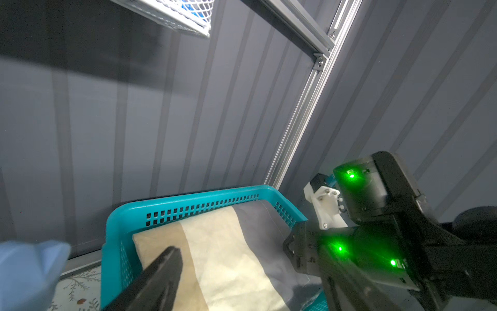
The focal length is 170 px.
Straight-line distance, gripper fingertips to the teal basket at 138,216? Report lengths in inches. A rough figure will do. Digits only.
9
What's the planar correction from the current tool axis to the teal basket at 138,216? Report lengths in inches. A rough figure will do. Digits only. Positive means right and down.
-6, 4
